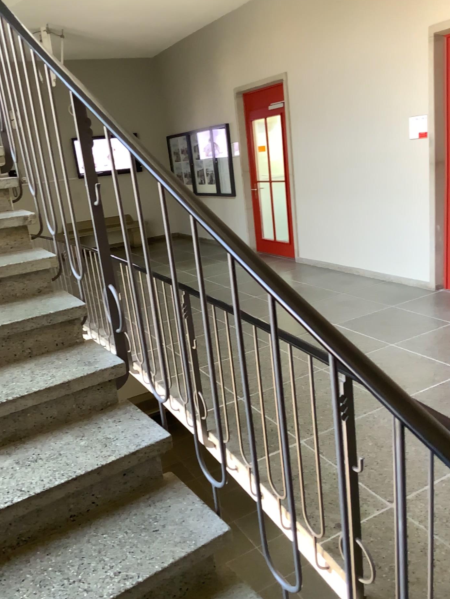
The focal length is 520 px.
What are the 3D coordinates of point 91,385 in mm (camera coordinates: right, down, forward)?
(-460, 295, 1797)

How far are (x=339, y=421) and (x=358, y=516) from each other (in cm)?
82

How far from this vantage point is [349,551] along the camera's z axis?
70.8 inches

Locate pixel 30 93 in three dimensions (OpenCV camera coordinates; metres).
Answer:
(-0.77, -0.82, 2.07)

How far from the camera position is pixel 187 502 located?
5.06 feet

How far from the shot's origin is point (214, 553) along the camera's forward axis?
57.9 inches

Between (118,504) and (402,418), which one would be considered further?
(118,504)

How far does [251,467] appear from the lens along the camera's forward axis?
8.56 feet

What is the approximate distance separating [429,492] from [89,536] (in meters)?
0.96

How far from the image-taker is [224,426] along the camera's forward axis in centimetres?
277

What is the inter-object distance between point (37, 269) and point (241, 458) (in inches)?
55.4

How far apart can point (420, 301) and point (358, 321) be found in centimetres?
73

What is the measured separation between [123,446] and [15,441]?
37 centimetres

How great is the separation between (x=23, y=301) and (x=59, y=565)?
112 cm

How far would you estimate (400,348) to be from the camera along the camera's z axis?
3.96 metres

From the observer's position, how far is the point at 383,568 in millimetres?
1737

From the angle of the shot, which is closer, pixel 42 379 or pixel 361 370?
pixel 361 370

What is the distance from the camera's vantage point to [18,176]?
8.66 ft

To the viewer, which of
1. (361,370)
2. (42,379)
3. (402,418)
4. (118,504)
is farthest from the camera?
(42,379)

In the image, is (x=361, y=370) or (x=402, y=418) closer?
(x=402, y=418)

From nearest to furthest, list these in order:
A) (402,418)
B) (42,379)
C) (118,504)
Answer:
(402,418) → (118,504) → (42,379)

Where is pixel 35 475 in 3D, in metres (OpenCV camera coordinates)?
(-0.53, 0.50, 1.47)

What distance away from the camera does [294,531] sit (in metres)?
2.20
